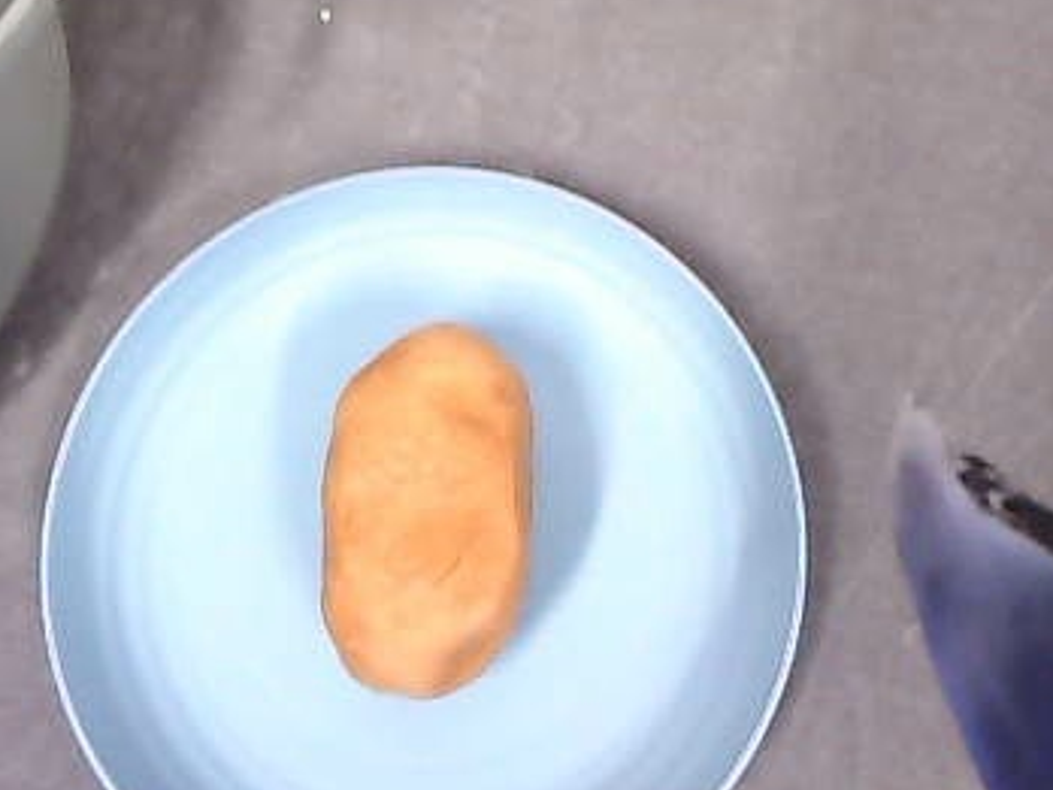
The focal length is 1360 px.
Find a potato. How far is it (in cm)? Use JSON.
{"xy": [425, 488], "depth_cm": 32.6}
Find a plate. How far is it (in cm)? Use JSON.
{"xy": [612, 724], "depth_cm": 35.2}
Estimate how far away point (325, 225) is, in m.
0.40
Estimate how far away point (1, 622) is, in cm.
9.1
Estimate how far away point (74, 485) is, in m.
0.37
